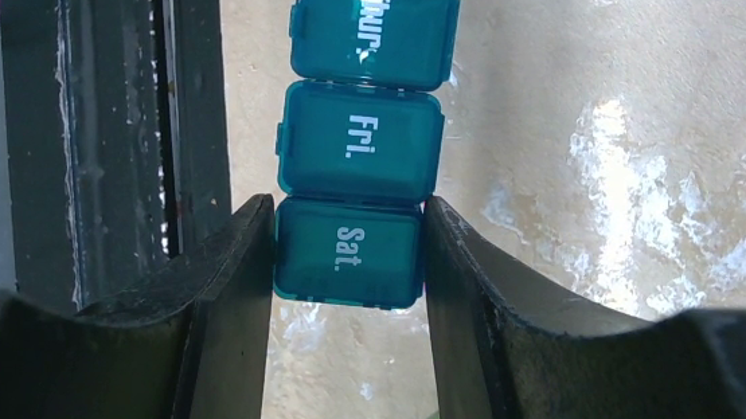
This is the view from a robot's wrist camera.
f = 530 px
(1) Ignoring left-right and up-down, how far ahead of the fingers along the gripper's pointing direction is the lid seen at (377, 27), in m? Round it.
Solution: 0.02
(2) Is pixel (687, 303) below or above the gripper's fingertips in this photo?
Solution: below
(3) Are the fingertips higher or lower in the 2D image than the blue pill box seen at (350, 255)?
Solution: higher
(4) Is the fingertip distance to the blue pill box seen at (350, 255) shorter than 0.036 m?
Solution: yes
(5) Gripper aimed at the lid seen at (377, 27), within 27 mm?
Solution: no
